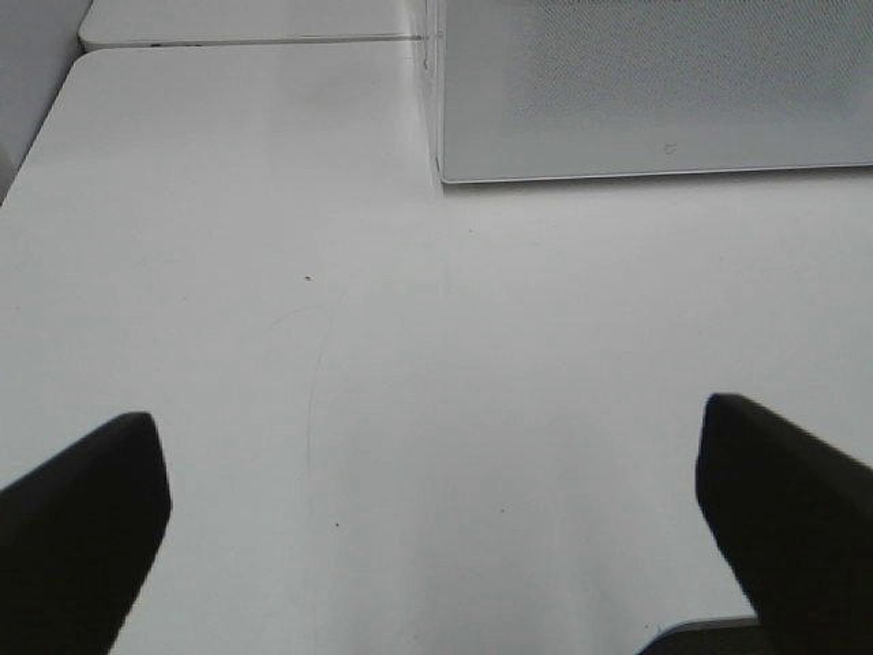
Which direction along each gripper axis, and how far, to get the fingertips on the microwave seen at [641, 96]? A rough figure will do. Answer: 15 cm right, 4 cm up, 40 cm forward
